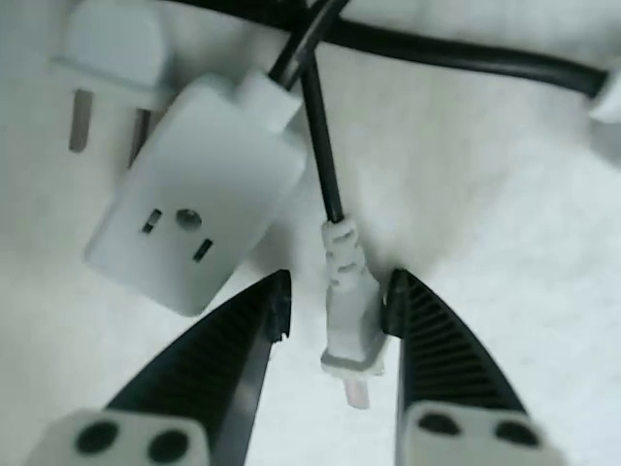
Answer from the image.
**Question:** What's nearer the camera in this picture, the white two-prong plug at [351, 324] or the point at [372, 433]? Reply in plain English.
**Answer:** Comparing the white two-prong plug at [351, 324] and the point at [372, 433], the smaller distance from the camera belongs to the white two-prong plug at [351, 324].

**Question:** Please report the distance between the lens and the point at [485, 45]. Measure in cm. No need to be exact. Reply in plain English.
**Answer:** The point at [485, 45] is at a depth of 9 cm.

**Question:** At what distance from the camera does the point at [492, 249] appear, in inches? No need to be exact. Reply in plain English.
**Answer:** The depth of the point at [492, 249] is 5 in.

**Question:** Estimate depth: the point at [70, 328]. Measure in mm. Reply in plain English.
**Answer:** Along the camera's viewing axis, the point at [70, 328] is 127 mm out.

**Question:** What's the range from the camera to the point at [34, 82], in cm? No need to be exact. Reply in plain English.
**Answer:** In this image, the depth of the point at [34, 82] is roughly 10 cm.

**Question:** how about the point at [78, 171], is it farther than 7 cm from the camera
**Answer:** Yes

